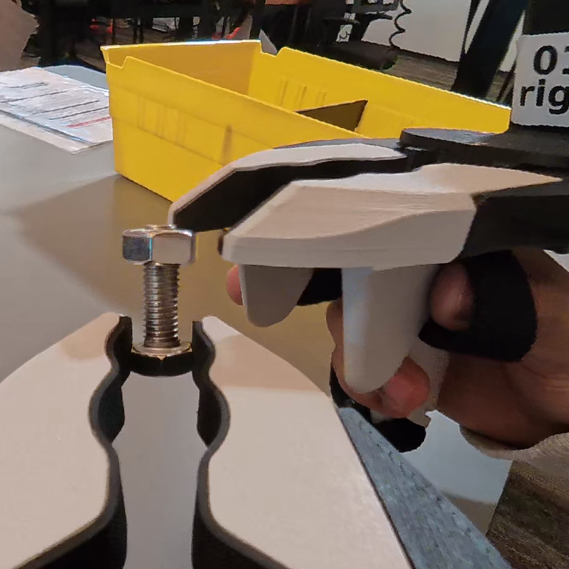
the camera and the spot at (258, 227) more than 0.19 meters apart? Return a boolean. false
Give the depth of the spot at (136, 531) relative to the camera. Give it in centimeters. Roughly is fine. 18 centimeters
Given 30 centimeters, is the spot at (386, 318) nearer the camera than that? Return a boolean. true
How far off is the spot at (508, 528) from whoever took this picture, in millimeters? 1171 millimeters
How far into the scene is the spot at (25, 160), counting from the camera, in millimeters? 457 millimeters
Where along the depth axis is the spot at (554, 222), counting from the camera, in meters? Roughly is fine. 0.14 meters
